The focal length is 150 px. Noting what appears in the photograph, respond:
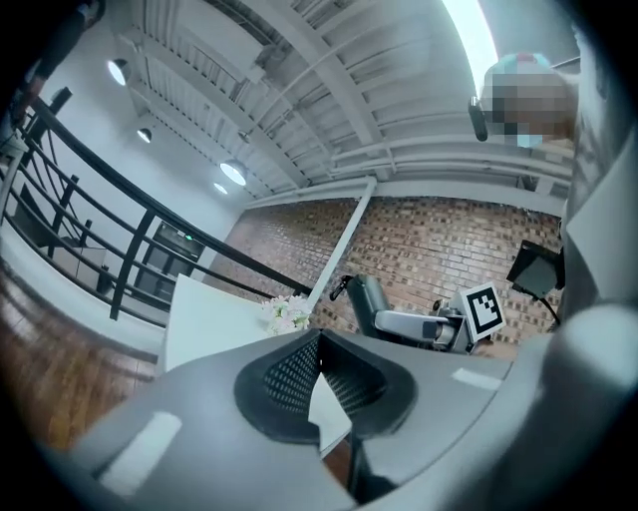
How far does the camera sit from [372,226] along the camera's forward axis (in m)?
1.604

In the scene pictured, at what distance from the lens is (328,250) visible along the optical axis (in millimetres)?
1830

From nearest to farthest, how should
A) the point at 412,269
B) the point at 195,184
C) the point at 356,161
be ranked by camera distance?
the point at 412,269
the point at 356,161
the point at 195,184

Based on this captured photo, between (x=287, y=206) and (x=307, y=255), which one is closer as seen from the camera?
(x=307, y=255)

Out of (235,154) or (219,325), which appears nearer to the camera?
(219,325)

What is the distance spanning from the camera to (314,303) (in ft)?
4.591

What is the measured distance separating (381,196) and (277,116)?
204.8 cm

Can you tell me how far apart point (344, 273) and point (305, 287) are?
1.426 feet

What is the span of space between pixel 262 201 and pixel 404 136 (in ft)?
12.632

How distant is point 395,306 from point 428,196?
1205 millimetres

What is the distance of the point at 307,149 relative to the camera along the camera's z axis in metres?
2.300

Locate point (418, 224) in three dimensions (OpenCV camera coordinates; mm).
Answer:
(987, -289, 1278)

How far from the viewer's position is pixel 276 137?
2306mm

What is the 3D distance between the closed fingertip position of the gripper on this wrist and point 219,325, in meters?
0.493

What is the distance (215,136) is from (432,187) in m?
4.715

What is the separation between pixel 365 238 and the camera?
1584 mm

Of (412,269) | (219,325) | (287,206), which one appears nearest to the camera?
(219,325)

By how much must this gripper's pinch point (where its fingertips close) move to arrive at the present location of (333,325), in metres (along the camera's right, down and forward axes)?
(0.154, 0.621, 1.213)

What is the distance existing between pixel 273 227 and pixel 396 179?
7.966 feet

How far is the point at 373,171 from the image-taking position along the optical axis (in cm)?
191.3

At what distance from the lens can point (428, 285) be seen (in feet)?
3.289

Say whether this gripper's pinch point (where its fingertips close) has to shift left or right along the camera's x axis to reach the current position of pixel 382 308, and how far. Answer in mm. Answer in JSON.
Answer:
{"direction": "right", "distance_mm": 82}

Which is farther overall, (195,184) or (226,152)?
(195,184)

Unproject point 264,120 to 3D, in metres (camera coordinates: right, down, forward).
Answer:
(-0.886, -2.305, 2.008)

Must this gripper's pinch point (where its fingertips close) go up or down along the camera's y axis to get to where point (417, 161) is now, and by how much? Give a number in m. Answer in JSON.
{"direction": "up", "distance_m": 1.043}

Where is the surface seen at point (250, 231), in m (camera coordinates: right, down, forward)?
(-1.775, -0.620, 3.870)

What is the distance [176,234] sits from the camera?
4079 mm
